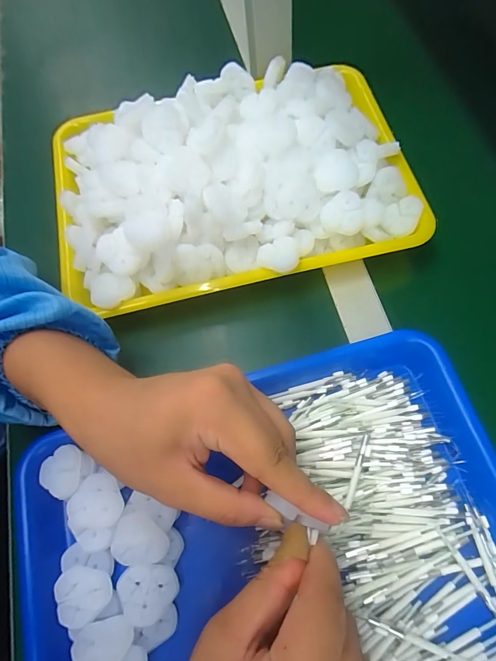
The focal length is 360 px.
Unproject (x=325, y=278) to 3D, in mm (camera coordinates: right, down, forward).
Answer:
(76, -45, 351)

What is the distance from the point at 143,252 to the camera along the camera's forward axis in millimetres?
330

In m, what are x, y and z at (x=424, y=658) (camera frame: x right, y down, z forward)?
(0.112, 0.207, 0.185)

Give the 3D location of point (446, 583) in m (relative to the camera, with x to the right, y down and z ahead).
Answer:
(0.135, 0.171, 0.208)

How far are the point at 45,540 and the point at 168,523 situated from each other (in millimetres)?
97

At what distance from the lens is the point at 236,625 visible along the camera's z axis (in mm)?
143

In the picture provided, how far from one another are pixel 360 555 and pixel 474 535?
8.1 cm

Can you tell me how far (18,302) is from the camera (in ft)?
0.832

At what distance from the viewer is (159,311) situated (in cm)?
34.3

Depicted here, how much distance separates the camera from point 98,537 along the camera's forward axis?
0.777ft

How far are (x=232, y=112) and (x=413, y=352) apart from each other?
27.5cm

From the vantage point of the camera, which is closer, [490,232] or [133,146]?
[133,146]

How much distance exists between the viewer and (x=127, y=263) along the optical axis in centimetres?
33.1

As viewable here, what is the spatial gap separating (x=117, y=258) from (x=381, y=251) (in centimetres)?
23.0

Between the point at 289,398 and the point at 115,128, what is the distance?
0.298 m

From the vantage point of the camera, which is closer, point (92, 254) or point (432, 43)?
point (92, 254)

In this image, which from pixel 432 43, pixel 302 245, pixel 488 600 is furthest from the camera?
pixel 432 43

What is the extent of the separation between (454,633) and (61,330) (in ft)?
1.092

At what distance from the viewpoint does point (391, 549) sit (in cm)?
21.5

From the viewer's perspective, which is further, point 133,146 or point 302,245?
point 133,146

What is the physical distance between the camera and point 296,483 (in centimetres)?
16.5

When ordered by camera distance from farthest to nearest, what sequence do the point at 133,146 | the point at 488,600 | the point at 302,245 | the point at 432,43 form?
the point at 432,43, the point at 133,146, the point at 302,245, the point at 488,600

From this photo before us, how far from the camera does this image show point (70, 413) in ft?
0.700
